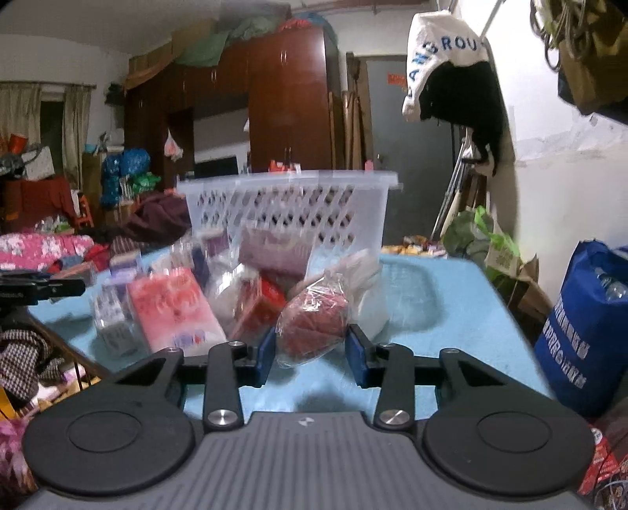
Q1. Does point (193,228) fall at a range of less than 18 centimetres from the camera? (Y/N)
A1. N.

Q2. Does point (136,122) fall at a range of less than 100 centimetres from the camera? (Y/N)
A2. N.

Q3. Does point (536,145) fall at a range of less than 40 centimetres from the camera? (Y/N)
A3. N.

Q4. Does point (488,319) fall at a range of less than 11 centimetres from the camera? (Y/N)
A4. N.

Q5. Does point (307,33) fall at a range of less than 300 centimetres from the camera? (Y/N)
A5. Y.

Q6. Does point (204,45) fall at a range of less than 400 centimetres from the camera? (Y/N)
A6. Y.

